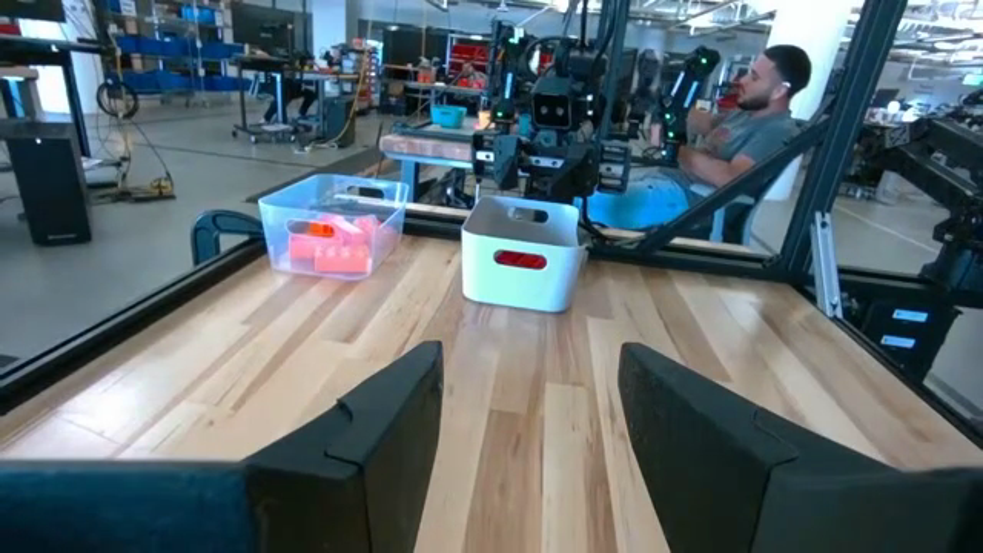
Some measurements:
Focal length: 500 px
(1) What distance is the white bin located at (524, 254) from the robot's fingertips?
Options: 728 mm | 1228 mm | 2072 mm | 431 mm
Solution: 431 mm
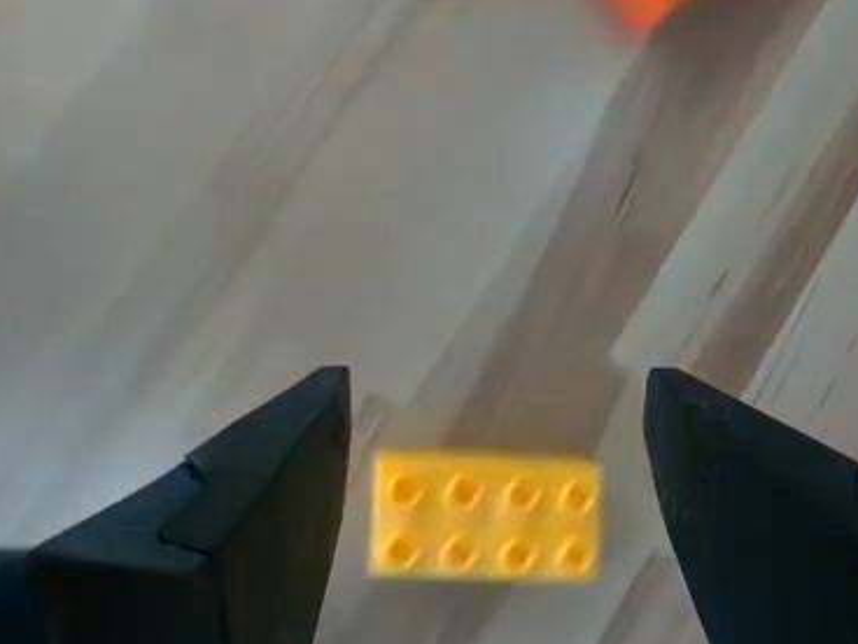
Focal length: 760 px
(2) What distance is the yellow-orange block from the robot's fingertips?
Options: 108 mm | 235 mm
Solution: 108 mm
